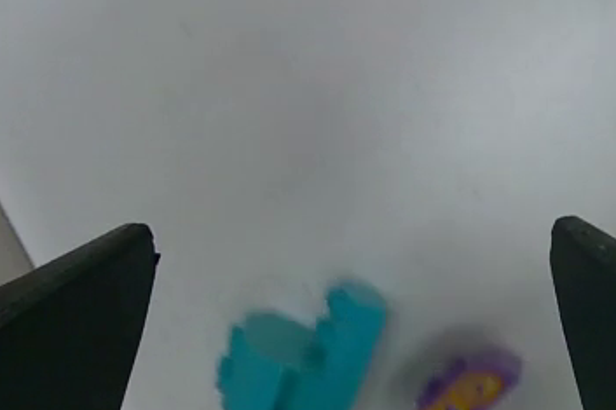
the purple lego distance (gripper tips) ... 19 cm
